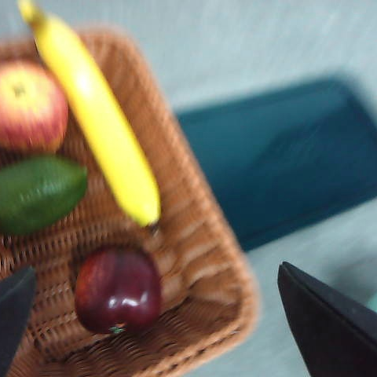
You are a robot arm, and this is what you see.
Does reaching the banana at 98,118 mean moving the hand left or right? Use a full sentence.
The lateral correction needed for the banana at 98,118 is to the left.
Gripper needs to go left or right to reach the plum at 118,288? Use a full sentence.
The plum at 118,288 lies to the gripper's left.
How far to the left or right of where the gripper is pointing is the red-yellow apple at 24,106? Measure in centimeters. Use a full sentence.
The left/right gap between the gripper fingers and the red-yellow apple at 24,106 measures 10.3 centimeters to the left.
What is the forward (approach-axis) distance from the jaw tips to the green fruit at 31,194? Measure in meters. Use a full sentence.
The gripper's remaining advance to be level with the green fruit at 31,194 is 0.138 meters.
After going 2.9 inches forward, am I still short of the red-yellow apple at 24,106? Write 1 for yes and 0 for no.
1
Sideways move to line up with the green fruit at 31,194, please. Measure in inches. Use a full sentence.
The sideways correction needed to align the end effector with the green fruit at 31,194 is 3.7 inches to the left.
